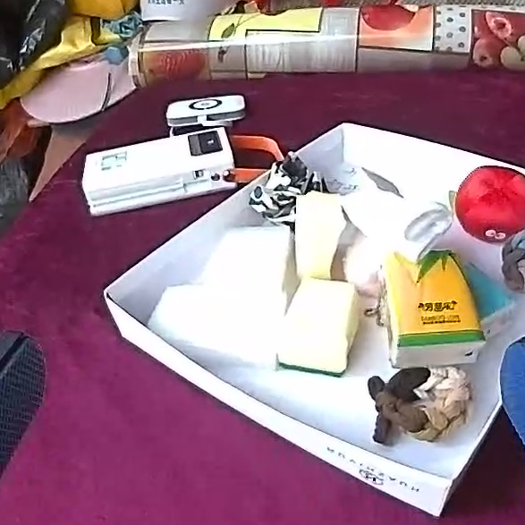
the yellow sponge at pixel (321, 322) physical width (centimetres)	4.6
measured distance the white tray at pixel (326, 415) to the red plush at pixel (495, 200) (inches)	8.4
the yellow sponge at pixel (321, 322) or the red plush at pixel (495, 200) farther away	red plush
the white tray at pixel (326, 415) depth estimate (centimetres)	30.3
